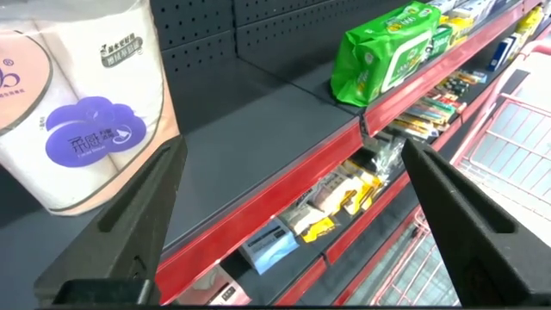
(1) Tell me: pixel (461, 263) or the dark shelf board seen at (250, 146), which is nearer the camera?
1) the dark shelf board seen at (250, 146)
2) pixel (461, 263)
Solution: 2
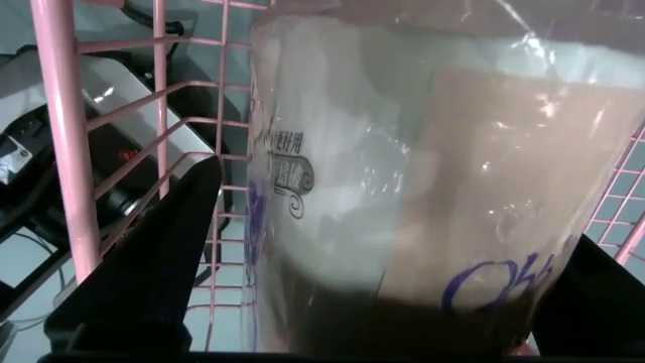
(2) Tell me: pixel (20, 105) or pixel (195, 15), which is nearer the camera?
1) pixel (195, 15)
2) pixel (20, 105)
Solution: 2
